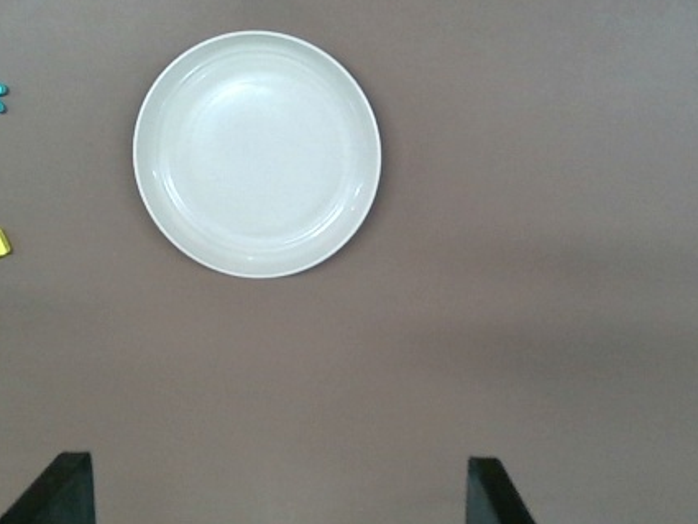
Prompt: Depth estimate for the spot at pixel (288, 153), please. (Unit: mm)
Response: 525 mm

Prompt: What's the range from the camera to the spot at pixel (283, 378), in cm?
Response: 58.0 cm

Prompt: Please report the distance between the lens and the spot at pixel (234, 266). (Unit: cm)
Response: 53.4 cm

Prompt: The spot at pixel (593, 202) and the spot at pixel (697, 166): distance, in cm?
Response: 9.1 cm

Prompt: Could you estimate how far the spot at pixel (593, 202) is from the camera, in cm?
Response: 54.6 cm

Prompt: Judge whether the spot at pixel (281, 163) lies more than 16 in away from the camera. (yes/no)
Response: yes

